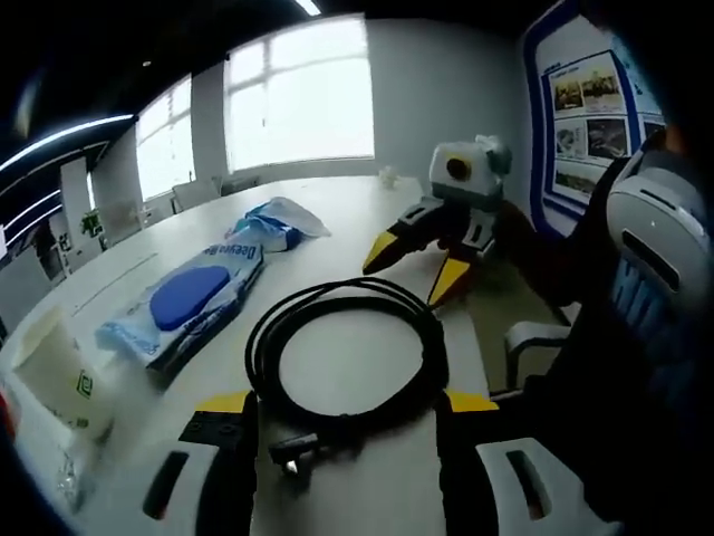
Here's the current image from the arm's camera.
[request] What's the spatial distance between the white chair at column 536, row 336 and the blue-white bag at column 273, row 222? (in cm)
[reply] 53.5 cm
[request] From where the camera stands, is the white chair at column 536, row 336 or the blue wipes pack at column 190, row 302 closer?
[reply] the blue wipes pack
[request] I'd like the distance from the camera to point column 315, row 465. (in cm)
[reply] 8.9 cm
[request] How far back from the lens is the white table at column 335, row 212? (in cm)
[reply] 52.9 cm
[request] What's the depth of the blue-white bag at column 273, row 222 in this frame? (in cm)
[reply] 32.7 cm
